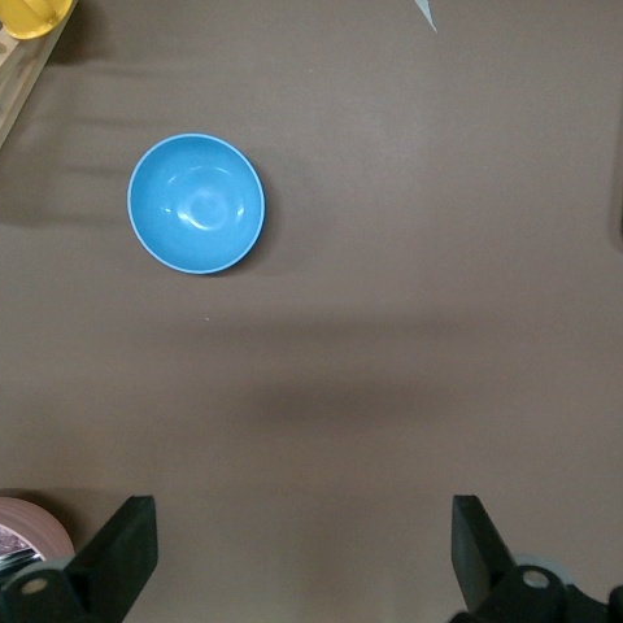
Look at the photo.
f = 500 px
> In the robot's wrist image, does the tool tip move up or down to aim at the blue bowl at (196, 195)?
Up.
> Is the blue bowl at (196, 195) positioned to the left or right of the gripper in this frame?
Left.
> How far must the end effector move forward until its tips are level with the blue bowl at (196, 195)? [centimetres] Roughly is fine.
38 cm.
